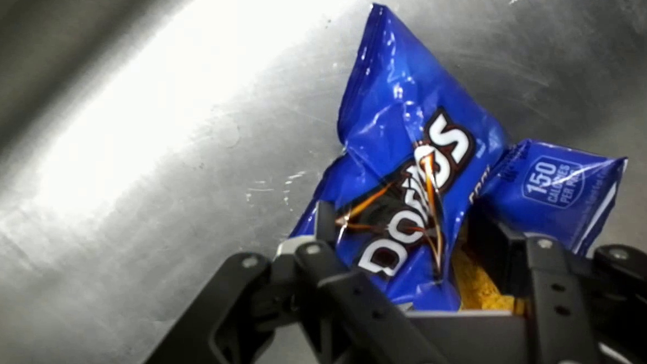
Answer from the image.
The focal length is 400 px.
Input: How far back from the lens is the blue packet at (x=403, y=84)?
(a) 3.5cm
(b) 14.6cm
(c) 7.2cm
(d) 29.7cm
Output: b
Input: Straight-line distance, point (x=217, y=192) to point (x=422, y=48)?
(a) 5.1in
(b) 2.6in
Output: a
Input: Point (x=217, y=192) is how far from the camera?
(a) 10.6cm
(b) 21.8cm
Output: b
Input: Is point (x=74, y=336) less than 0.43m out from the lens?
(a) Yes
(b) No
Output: a
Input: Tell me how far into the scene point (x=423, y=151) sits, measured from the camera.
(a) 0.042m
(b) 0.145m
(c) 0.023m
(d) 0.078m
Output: b
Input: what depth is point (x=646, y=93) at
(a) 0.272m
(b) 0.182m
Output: b
